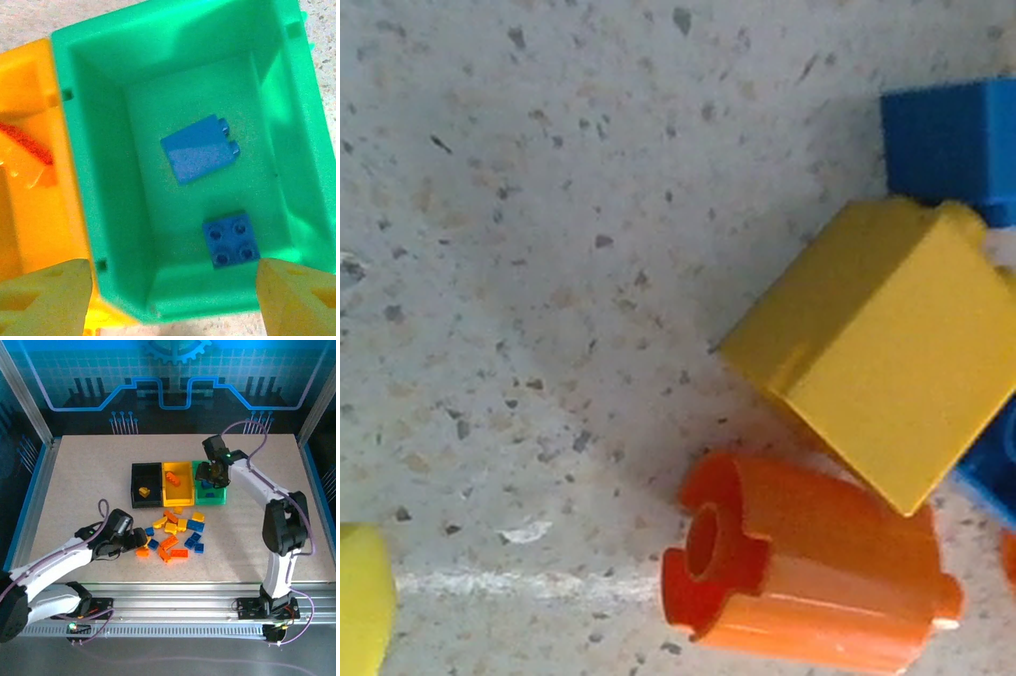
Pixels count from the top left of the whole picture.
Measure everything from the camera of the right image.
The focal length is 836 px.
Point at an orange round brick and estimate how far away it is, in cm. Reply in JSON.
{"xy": [809, 565], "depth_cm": 12.8}
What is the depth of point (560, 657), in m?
0.149
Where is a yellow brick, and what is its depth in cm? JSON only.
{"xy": [889, 348], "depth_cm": 12.7}
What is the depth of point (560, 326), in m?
0.141
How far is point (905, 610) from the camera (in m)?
0.135
